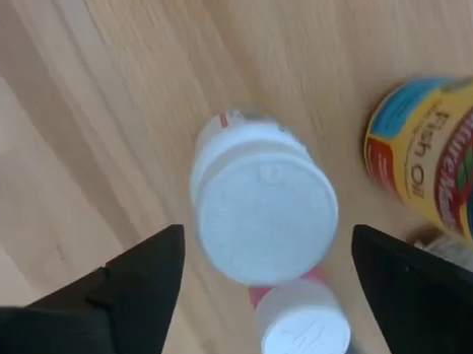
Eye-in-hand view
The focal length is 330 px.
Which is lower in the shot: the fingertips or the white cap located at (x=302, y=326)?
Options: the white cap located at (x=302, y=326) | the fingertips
the white cap located at (x=302, y=326)
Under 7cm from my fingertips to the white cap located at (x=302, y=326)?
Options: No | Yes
Yes
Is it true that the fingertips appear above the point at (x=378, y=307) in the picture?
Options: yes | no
yes
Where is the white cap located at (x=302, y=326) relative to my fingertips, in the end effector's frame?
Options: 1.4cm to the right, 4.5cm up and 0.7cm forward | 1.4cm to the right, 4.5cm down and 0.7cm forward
1.4cm to the right, 4.5cm down and 0.7cm forward
